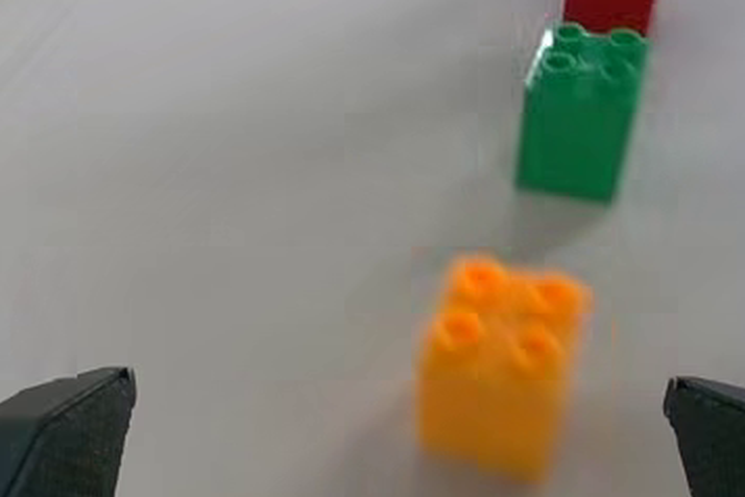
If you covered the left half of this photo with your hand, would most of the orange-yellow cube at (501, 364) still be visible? yes
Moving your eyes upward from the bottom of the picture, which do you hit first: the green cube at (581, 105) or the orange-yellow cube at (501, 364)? the orange-yellow cube
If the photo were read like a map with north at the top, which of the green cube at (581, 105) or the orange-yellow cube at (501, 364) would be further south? the orange-yellow cube
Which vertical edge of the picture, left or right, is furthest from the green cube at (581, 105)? left
